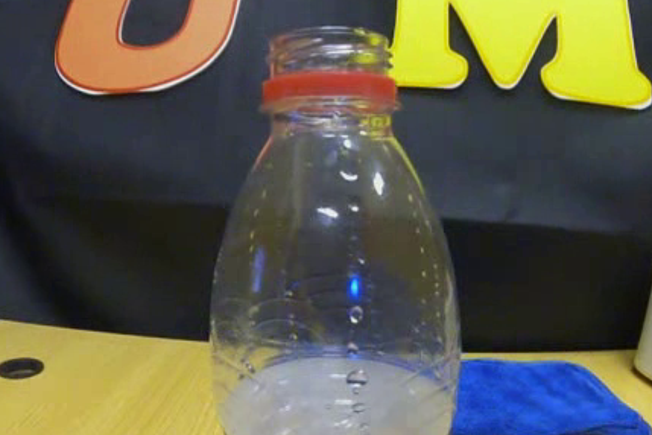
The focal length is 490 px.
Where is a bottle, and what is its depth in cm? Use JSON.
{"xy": [336, 332], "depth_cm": 9.4}
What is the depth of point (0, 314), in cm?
57.4
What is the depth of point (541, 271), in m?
0.493
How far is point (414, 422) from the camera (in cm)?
10.0
